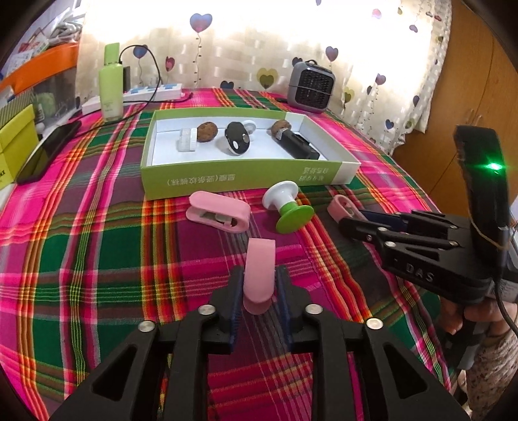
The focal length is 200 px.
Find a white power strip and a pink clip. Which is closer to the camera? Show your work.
White power strip: pixel (168, 92), depth: about 33.9 cm
Pink clip: pixel (222, 212), depth: about 14.0 cm
Compare the depths: 14.0 < 33.9
Closer: pink clip
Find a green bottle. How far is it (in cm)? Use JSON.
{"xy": [114, 98], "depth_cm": 23.3}
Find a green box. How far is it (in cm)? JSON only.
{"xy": [171, 173], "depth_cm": 14.5}
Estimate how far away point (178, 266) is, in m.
0.127
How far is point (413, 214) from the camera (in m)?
0.152
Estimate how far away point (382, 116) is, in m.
0.728
